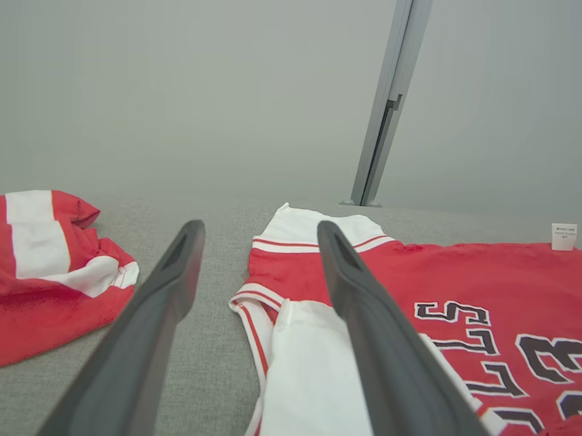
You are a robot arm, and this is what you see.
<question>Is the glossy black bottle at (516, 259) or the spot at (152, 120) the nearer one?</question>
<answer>can't see any glossy black bottle</answer>
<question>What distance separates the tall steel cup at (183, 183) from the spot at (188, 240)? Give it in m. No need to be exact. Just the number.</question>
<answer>not visible</answer>
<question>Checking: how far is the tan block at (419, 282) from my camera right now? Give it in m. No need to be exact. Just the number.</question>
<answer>not in this picture</answer>
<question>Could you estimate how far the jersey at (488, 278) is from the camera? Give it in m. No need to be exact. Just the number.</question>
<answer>0.32</answer>
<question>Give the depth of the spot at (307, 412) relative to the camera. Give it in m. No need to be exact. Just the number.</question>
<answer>0.17</answer>
